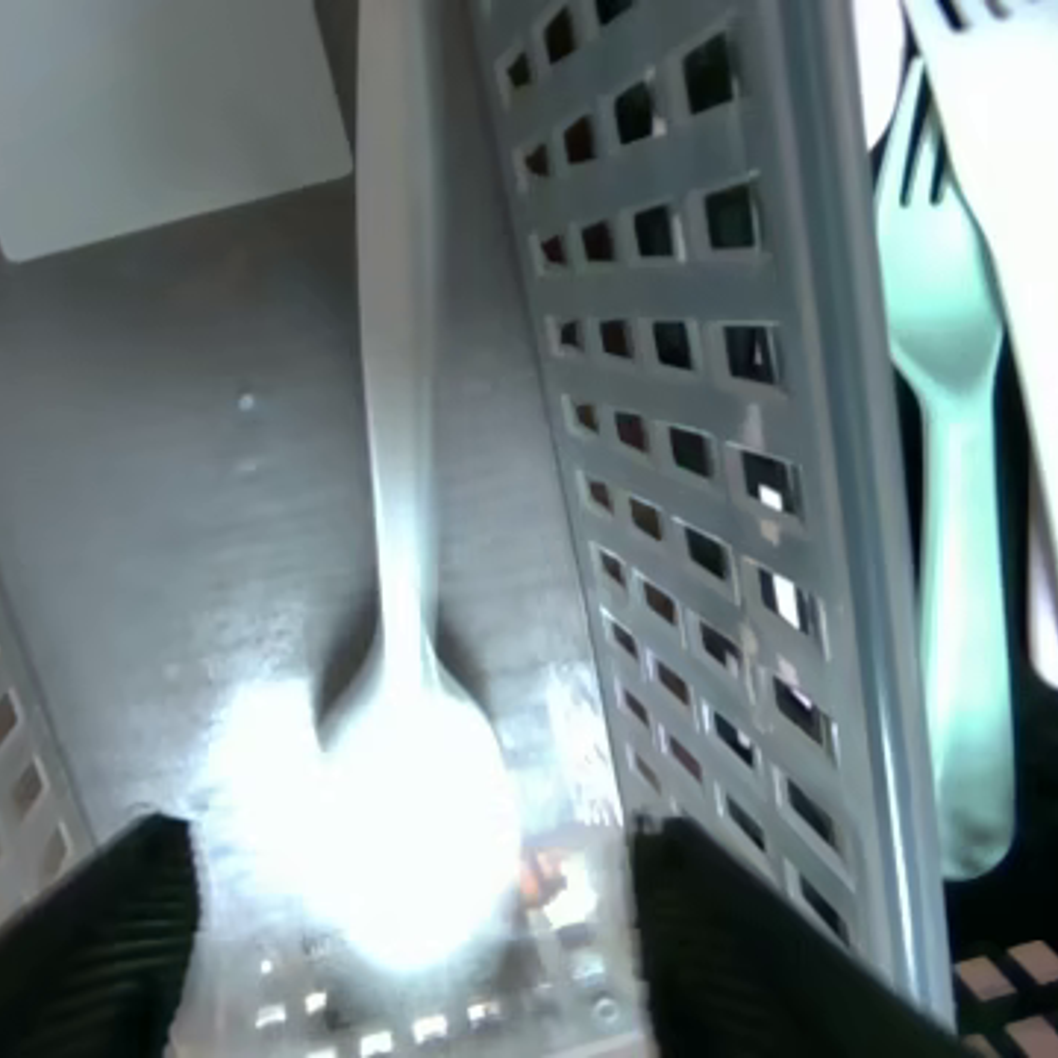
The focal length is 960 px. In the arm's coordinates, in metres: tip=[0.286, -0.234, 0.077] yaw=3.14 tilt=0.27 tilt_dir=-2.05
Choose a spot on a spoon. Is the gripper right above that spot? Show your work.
Spoon: pixel (427, 833)
Where the gripper would land: (340, 610)
Error right in the image ≈ 0.017 m
Error up in the image ≈ -0.047 m
Image right, in the arm's axes = (cos(yaw), sin(yaw)) = (cos(3.14), sin(3.14)) = (-1.000, 0.002)
Image up, in the arm's axes = (-sin(yaw), cos(yaw)) = (-0.002, -1.000)
Move = error right × image right + error up × image up = 0.017 × (-1.000, 0.002) + (-0.047) × (-0.002, -1.000) = (-0.017, 0.047) m
Goal = tip + move = (0.286, -0.234) + (-0.017, 0.047) = (0.269, -0.187) m
Distance to move = √((-0.017)² + 0.047²) = 0.050 m
Lined up (within 0.02 m)? 0.050 ≥ 0.02, so no
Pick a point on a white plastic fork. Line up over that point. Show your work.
White plastic fork: pixel (1021, 77)
Where the gripper would land: (340, 610)
Error right in the image ≈ 0.112 m
Error up in the image ≈ 0.094 m
Image right, in the arm's axes = (cos(yaw), sin(yaw)) = (cos(3.14), sin(3.14)) = (-1.000, 0.002)
Image up, in the arm's axes = (-sin(yaw), cos(yaw)) = (-0.002, -1.000)
Move = error right × image right + error up × image up = 0.112 × (-1.000, 0.002) + 0.094 × (-0.002, -1.000) = (-0.112, -0.094) m
Goal = tip + move = (0.286, -0.234) + (-0.112, -0.094) = (0.174, -0.328) m
Distance to move = √((-0.112)² + (-0.094)²) = 0.146 m
Already lined up (within 0.02 m)? 0.146 ≥ 0.02, so no
